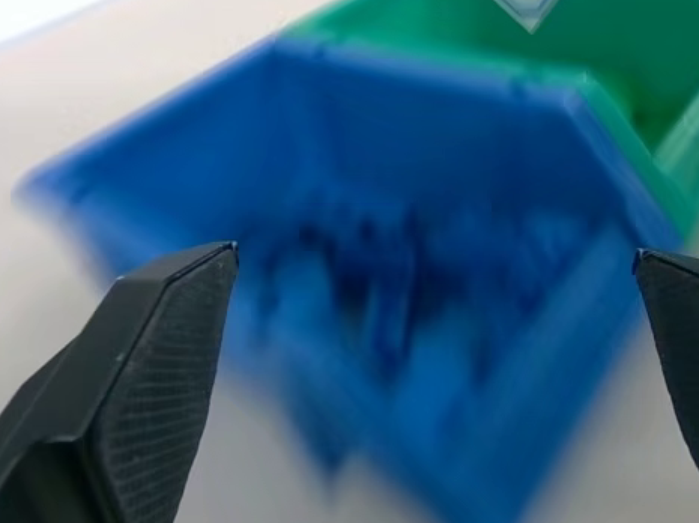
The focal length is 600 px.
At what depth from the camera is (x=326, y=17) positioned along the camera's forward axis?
0.899 ft

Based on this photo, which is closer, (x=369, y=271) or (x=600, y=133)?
(x=600, y=133)

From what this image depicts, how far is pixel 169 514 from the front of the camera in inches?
2.97

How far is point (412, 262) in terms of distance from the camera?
21.8 cm

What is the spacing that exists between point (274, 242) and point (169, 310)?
0.565ft

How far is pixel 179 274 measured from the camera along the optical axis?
8.3cm

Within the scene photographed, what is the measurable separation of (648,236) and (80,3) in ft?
1.99

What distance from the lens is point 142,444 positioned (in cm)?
6.8

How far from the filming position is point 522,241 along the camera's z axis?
199mm

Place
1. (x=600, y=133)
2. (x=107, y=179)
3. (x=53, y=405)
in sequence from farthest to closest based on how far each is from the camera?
(x=107, y=179)
(x=600, y=133)
(x=53, y=405)

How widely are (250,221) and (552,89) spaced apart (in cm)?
13.8

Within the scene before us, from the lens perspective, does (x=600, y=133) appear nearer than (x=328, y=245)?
Yes

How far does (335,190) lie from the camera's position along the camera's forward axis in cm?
26.1

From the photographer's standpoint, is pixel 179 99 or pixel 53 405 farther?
pixel 179 99

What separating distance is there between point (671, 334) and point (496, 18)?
26.0 centimetres

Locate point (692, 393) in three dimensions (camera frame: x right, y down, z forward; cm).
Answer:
(4.9, 1.9, 8.1)

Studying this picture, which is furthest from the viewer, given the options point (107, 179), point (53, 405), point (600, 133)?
point (107, 179)

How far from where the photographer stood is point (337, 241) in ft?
0.78

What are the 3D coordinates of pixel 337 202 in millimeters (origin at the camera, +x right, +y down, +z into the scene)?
(-5, -26, 257)

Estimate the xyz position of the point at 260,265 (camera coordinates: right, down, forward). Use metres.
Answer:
(-0.035, 0.001, 0.238)

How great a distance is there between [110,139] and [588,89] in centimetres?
16.5

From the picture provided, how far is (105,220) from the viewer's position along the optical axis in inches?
7.69

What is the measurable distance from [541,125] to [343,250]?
9.1cm
